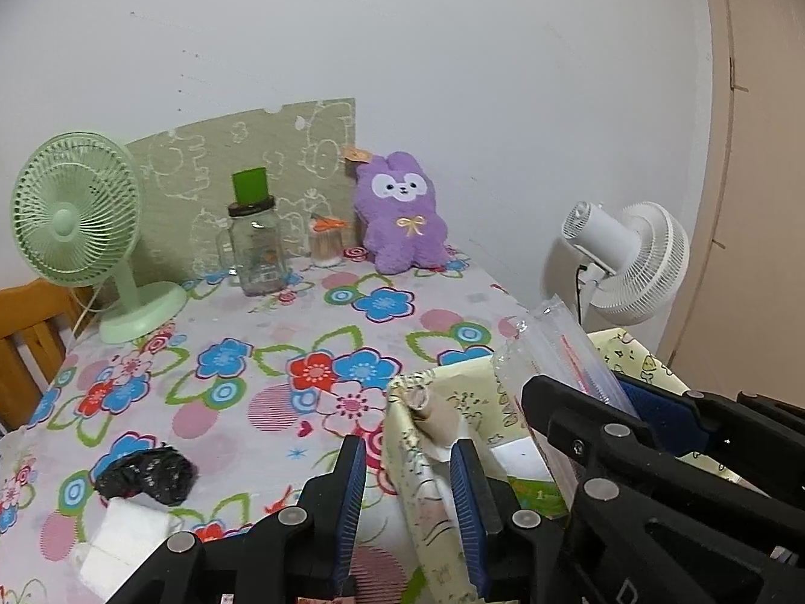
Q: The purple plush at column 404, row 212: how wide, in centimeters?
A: 12.3
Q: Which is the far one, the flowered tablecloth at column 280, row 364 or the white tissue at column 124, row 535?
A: flowered tablecloth
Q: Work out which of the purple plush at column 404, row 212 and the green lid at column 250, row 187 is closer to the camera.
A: green lid
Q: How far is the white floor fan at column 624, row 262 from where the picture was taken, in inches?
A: 25.4
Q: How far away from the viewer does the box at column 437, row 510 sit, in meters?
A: 0.148
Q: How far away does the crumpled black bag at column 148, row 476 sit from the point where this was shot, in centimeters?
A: 23.2
